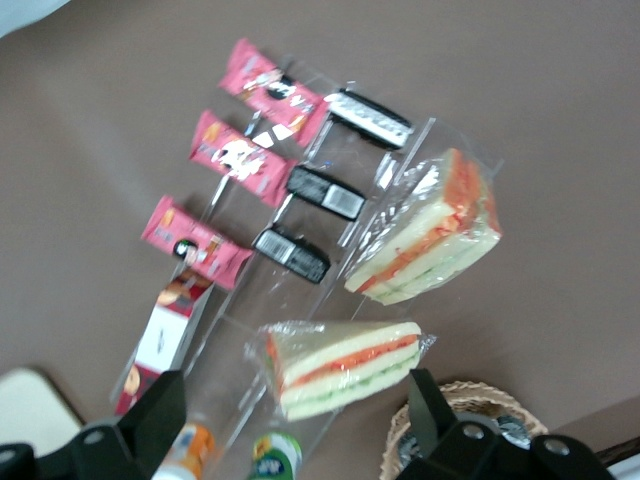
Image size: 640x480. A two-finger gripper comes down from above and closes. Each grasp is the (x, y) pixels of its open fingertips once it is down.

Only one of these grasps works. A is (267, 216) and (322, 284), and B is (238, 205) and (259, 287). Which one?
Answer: A

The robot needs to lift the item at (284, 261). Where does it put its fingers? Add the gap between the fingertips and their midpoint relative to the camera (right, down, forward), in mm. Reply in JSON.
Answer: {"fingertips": [[283, 269], [307, 227]], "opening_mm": 51, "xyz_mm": [-30, 9, 392]}

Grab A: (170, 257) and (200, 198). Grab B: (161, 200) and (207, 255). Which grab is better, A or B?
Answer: A

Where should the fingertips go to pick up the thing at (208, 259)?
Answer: [[186, 267], [208, 204]]

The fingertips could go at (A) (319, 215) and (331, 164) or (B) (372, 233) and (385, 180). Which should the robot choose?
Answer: A

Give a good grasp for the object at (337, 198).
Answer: [[314, 214], [338, 166]]

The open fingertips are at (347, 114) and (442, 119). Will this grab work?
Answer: No

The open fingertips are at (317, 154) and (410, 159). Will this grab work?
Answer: No

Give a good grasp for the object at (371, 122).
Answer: [[352, 148], [381, 95]]

